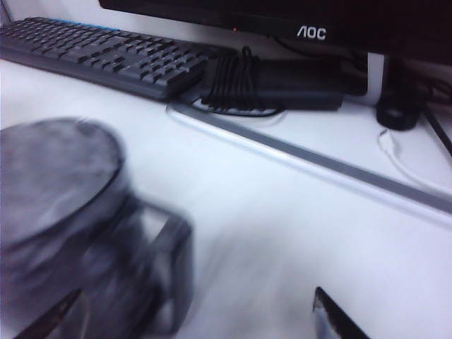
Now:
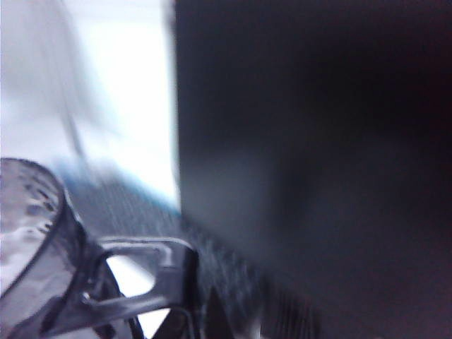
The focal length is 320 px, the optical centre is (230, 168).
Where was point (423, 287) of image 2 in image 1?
out of view
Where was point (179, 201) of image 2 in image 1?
out of view
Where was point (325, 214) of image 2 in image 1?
out of view
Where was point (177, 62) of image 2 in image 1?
out of view
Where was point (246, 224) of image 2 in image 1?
out of view
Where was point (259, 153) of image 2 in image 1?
out of view
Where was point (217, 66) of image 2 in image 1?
out of view
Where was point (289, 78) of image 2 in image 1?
out of view
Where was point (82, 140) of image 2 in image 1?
out of view
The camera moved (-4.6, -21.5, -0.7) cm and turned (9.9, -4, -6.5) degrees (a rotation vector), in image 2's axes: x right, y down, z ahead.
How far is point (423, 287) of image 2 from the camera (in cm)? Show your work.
Match in image 1: out of view, so can't triangulate
Estimated depth ≈ 22.2 cm
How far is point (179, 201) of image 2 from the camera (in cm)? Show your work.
Match in image 1: out of view, so can't triangulate
Estimated depth ≈ 41.1 cm
